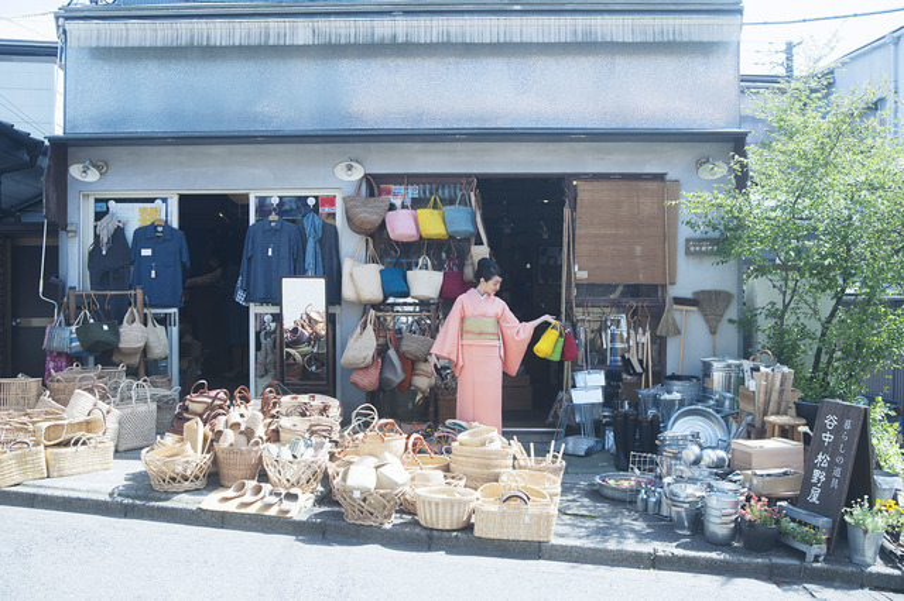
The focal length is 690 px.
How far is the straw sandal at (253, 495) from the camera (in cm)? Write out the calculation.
Edge pixels: (240, 503), (271, 487)
Actual span ~ 33.0 cm
Span in the image = sqrt((271 - 240)**2 + (503 - 487)**2) = 35 px
Distance from the camera = focal length * actual span / span in the image = 690 * 33.0 / 35 = 650.6 cm
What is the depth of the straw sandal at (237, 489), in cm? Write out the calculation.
Edge pixels: (223, 498), (255, 481)
Actual span ~ 35.0 cm
Span in the image = sqrt((255 - 223)**2 + (498 - 481)**2) = 36 px
Distance from the camera = focal length * actual span / span in the image = 690 * 35.0 / 36 = 670.8 cm
